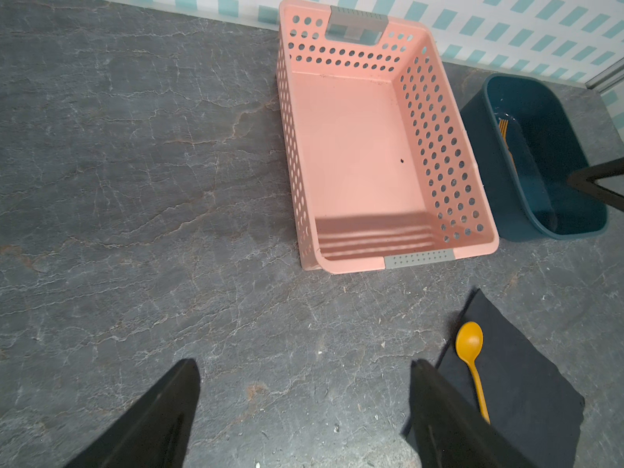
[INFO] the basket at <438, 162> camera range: 35 cm
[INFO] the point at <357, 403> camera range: 28 cm
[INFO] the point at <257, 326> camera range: 27 cm
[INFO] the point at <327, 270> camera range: 22 cm
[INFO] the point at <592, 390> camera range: 38 cm
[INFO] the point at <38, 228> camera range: 24 cm
